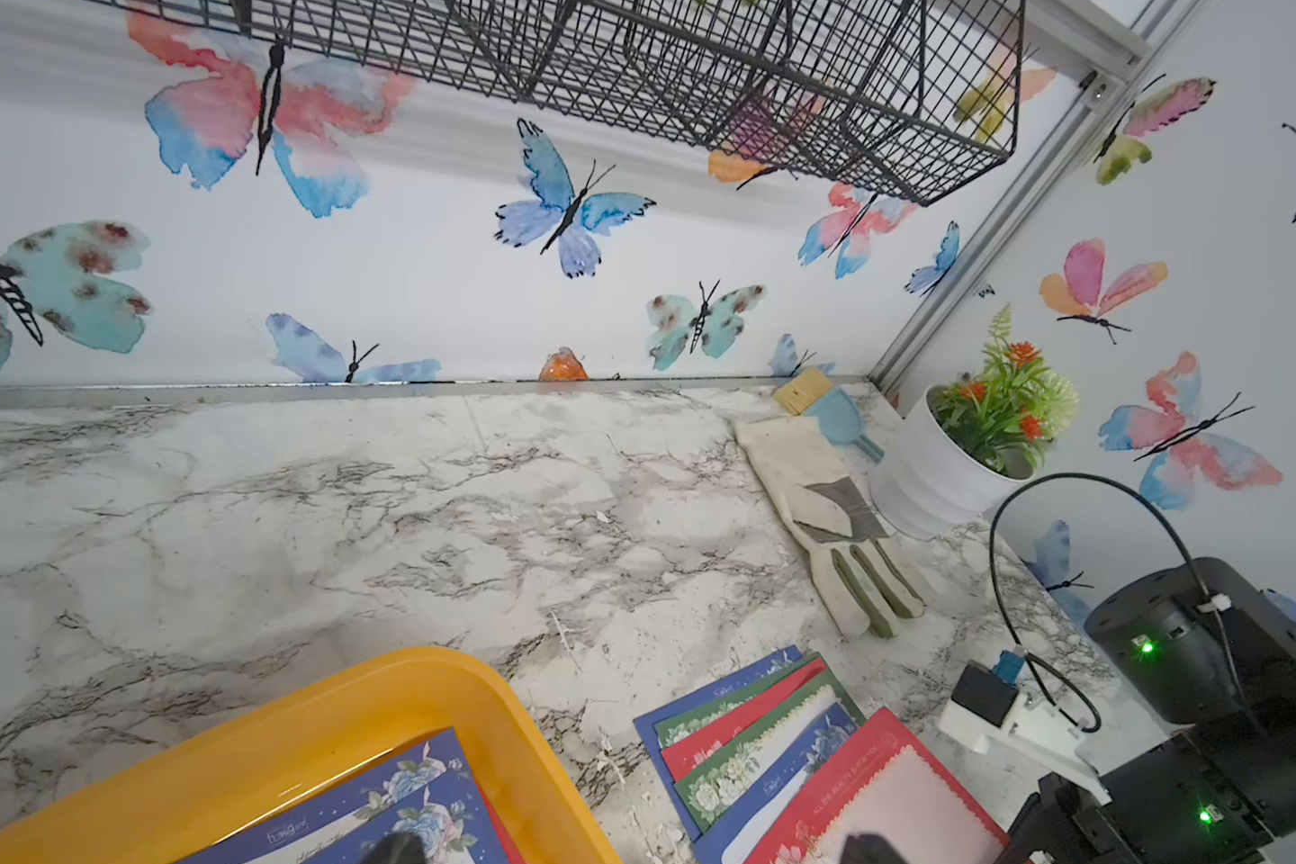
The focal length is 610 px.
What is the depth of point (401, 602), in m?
0.40
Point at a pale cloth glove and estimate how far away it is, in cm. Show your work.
Position in the image: (874, 590)
Edges: (753, 422), (894, 620)
Apparent span = √((894 − 753)² + (620 − 422)²) = 243 px
Physical span ≈ 23.9 cm
Depth = focal length × physical span / apparent span = 610 × 23.9 / 243 = 60.0 cm
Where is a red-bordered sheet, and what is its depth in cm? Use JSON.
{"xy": [712, 737], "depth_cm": 42.5}
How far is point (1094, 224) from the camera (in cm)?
66.6
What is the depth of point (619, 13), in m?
0.24
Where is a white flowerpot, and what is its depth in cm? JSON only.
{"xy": [934, 490], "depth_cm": 60.7}
